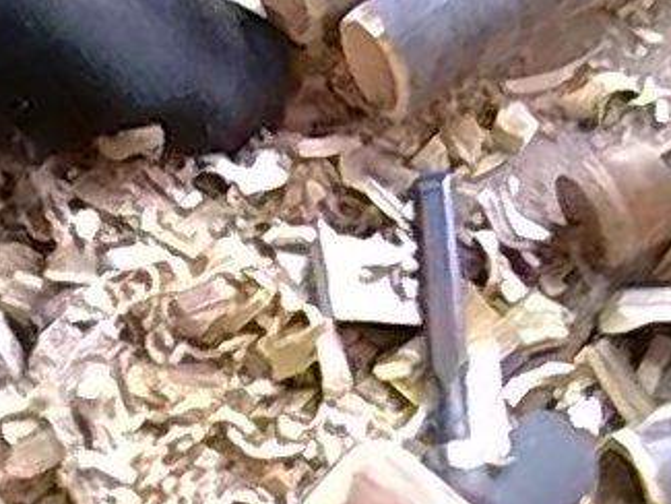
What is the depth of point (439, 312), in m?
0.527
